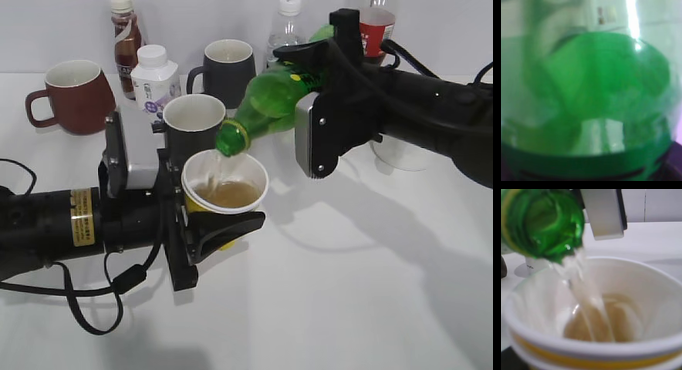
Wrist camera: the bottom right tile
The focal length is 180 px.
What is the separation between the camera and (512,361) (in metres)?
0.066

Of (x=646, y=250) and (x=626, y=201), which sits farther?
(x=626, y=201)

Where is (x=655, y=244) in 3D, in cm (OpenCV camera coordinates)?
(15.9, -8.6, 46.0)

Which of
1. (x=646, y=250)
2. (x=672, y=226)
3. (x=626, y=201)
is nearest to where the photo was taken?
(x=646, y=250)

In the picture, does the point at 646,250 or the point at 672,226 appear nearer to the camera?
the point at 646,250

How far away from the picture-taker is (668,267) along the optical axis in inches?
14.27

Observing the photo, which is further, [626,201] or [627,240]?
[626,201]

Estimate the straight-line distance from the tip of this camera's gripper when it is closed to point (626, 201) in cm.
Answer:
65.7

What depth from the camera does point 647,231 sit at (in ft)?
1.787

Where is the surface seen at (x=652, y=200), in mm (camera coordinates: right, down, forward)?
(217, -281, 655)

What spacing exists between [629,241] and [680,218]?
290 mm

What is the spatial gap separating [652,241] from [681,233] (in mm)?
99

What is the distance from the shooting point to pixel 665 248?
0.439 metres

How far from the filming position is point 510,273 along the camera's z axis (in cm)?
39.7

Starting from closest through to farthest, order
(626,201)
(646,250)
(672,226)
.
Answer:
(646,250) < (672,226) < (626,201)

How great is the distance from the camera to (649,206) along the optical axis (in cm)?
66.7

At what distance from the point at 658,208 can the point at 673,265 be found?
1.244ft

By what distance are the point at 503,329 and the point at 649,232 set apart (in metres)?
0.454

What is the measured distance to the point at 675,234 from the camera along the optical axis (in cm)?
50.9

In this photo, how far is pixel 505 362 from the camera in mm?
65

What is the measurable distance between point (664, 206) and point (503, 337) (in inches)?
25.37

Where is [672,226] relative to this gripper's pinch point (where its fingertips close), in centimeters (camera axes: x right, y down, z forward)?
(24.5, -19.2, 44.3)

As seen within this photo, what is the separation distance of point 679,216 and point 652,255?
342mm

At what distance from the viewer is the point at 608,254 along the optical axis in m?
0.434

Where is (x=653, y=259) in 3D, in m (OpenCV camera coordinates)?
(0.131, -0.042, 0.394)
